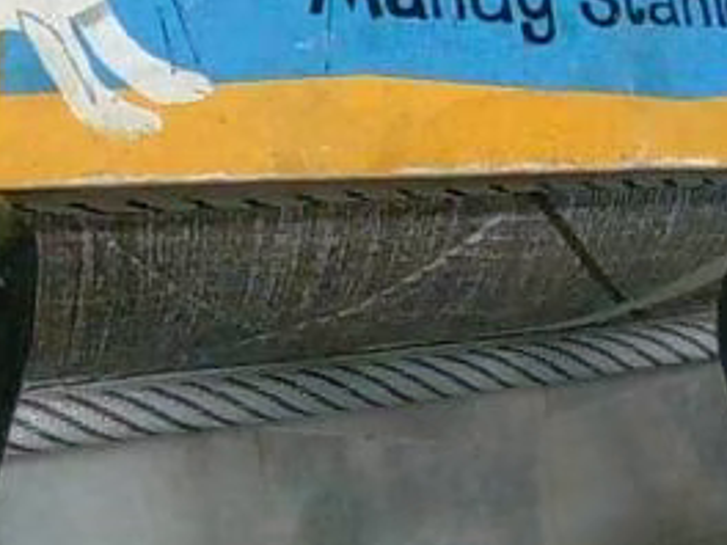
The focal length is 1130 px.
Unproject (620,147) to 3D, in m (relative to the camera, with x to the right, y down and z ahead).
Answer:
(0.031, -0.015, 0.136)

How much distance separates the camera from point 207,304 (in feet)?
0.526

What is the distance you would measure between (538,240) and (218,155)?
0.200ft

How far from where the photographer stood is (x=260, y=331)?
17.8 cm

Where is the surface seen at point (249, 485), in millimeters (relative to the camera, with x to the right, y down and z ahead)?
(-65, 120, 644)

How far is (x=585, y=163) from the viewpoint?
0.134 metres

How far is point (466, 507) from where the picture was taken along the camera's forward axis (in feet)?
2.294

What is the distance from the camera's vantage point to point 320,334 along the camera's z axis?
0.604ft

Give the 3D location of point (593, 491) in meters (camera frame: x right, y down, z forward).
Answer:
(0.138, 0.131, 0.692)

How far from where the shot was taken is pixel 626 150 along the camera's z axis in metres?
0.136

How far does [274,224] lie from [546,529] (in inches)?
23.70

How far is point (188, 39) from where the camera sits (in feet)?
0.382

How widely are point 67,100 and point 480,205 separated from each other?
0.056 meters

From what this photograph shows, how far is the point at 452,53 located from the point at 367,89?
0.038 feet

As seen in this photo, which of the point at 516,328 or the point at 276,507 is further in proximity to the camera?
the point at 276,507

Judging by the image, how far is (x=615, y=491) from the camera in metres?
0.690

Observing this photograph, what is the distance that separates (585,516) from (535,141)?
60.3cm

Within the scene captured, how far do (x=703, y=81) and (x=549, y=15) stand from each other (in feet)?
0.076

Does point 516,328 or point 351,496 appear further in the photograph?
point 351,496

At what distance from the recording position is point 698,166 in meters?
0.141
